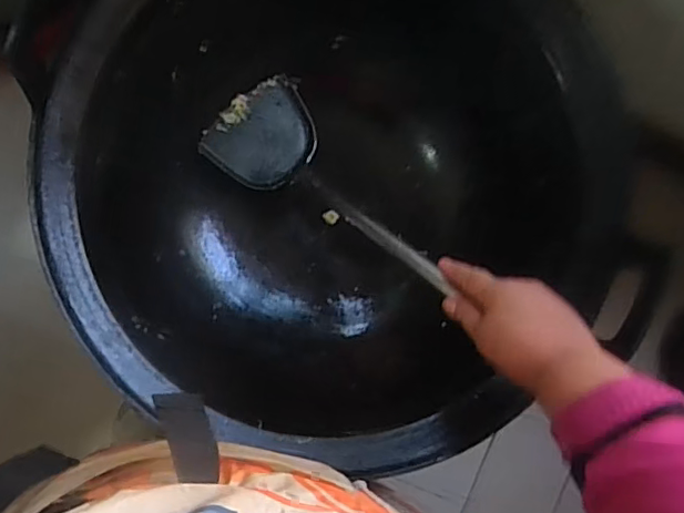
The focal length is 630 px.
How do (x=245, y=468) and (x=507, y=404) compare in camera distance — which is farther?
(x=507, y=404)

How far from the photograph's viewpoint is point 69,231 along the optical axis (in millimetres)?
602

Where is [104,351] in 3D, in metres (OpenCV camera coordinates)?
(-0.234, 0.093, 0.592)

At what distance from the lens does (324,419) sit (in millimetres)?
704

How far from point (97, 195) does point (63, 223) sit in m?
0.060

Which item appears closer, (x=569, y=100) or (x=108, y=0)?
(x=108, y=0)

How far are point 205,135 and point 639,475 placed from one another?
1.905ft

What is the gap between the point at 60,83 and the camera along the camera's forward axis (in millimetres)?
600

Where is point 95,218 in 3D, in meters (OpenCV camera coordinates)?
(-0.259, -0.039, 0.644)

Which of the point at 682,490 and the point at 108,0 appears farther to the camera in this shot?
the point at 108,0

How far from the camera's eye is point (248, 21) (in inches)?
29.34

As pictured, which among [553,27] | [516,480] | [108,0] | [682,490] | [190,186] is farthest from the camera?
[516,480]

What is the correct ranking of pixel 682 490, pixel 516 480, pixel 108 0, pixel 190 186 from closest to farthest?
1. pixel 682 490
2. pixel 108 0
3. pixel 190 186
4. pixel 516 480

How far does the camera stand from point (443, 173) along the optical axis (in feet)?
2.631

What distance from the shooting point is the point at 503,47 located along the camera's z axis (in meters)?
0.728

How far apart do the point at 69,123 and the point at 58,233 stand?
10.8 cm

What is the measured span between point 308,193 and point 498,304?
13.94 inches

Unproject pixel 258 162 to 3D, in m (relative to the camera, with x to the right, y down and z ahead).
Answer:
(-0.103, -0.111, 0.771)

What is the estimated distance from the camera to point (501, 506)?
51.51 inches

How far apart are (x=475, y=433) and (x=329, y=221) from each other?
1.071 feet

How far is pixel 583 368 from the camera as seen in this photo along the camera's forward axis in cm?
46.6

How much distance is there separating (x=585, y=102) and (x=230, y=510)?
0.567m

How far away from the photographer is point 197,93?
2.438 feet
